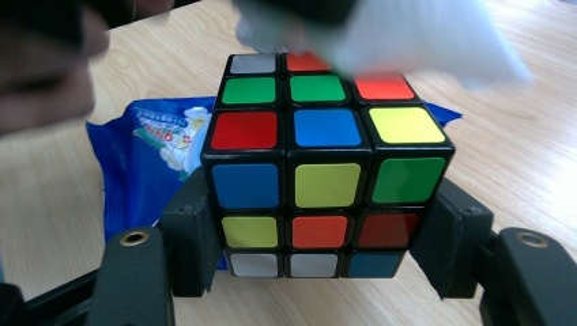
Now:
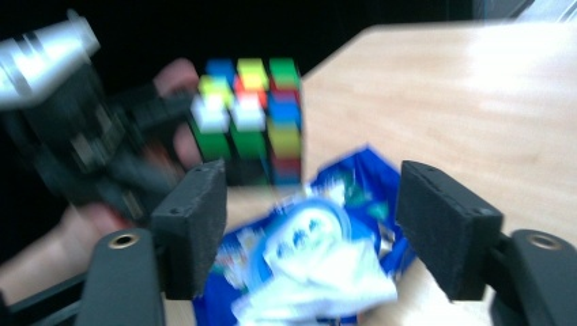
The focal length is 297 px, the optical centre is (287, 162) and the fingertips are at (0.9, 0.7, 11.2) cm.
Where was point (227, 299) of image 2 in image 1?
[162, 177]
